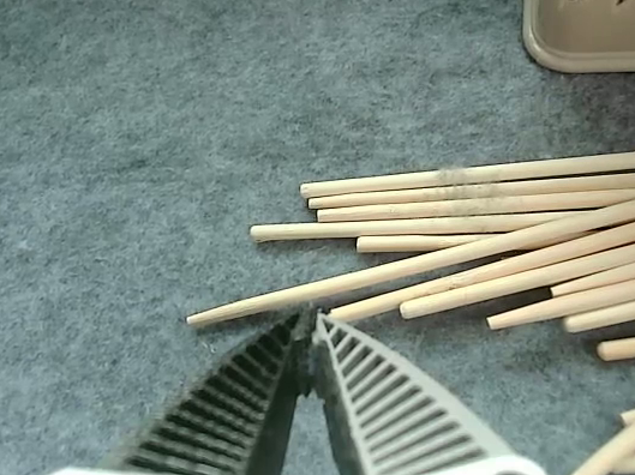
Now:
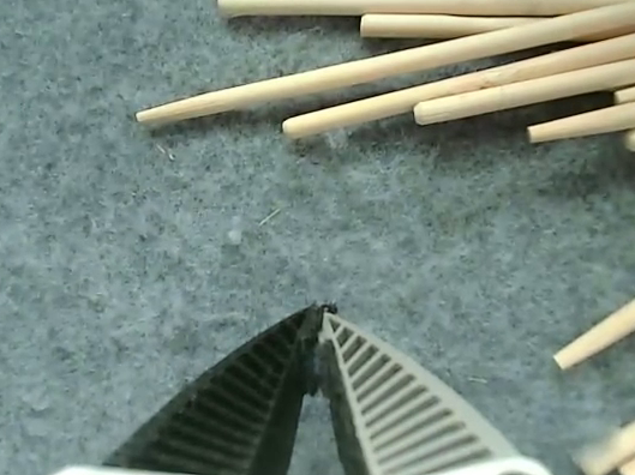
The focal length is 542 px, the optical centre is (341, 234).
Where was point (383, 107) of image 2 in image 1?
[377, 305]
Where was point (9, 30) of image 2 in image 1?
[90, 257]
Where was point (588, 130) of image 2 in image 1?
[534, 317]
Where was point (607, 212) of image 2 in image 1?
[562, 382]
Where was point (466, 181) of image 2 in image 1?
[446, 361]
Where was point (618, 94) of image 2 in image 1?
[554, 289]
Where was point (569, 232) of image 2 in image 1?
[534, 399]
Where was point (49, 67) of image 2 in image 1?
[120, 283]
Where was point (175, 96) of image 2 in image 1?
[217, 303]
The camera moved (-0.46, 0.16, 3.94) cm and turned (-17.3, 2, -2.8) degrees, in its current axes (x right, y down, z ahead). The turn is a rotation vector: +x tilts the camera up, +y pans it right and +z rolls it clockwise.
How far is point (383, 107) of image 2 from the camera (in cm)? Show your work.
Same point in image 1: (377, 305)
Lens distortion: small
Corrected for the turn = (377, 305) rotated by (17.3, -2, 2.8) degrees = (359, 141)
Shift in y = 141 - 107 = 34 px
Pixels from centre = 141 - 234 = -93 px
Depth = (focal length × move down - pixels from centre × move ahead) / shift = (542 × 0.16 - (-93) × 3.94) / 34 = (86.72 - (-366.42)) / 34 = 453.14 / 34 = 13.3 cm
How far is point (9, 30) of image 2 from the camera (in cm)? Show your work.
Same point in image 1: (90, 257)
Lens distortion: small
Corrected for the turn = (90, 257) rotated by (17.3, -2, 2.8) degrees = (60, 75)
Shift in x = 60 - 9 = 51 px
Pixels from centre = 60 - 341 = -281 px
Depth = (focal length × move right - pixels from centre × move ahead) / shift = (542 × (-0.46) - (-281) × 3.94) / 51 = (-249.32 - (-1107.14)) / 51 = 857.82 / 51 = 16.8 cm
